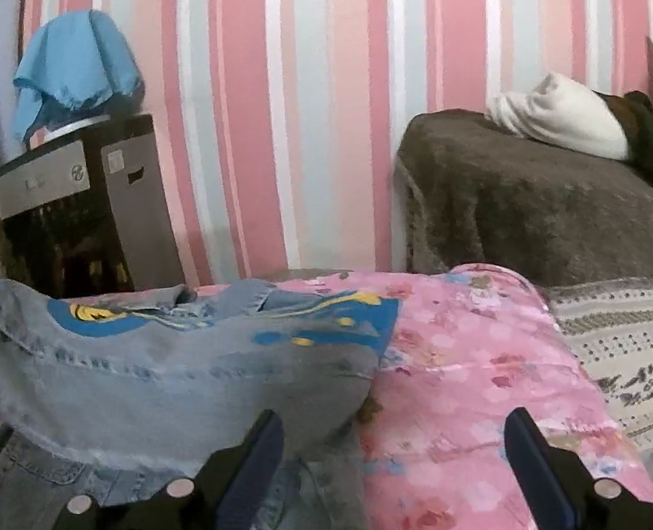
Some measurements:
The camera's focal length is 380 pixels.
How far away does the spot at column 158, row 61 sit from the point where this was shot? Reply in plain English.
Looks like 0.846 m.
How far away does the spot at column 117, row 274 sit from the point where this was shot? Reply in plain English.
Looks like 0.791 m.
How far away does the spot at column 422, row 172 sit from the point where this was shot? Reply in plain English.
Looks like 0.638 m.
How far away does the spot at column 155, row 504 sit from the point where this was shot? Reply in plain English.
Looks like 0.065 m.
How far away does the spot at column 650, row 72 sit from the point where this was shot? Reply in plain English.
Looks like 0.682 m.
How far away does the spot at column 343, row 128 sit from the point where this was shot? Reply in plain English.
Looks like 0.899 m.
